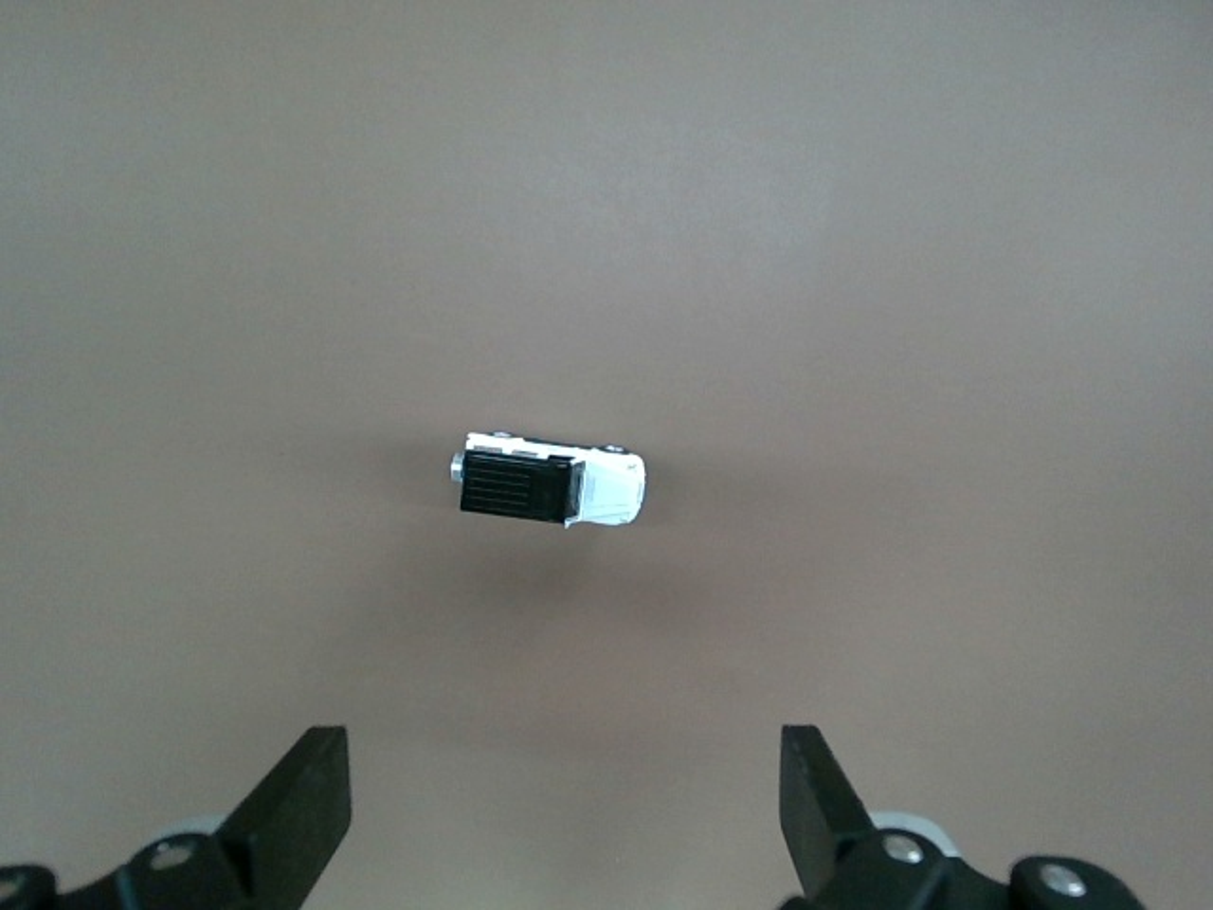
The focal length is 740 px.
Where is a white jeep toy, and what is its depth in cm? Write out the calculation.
Location: (512, 474)
Endpoints: (451, 468), (642, 492)
Span in the image = √((642 − 451)² + (492 − 468)²) = 193 px
True span ≈ 13.0 cm
Depth = focal length × true span / span in the image = 740 × 13.0 / 193 = 49.8 cm
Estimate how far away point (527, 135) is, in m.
0.486
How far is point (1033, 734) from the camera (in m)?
0.573
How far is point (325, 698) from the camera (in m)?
0.568
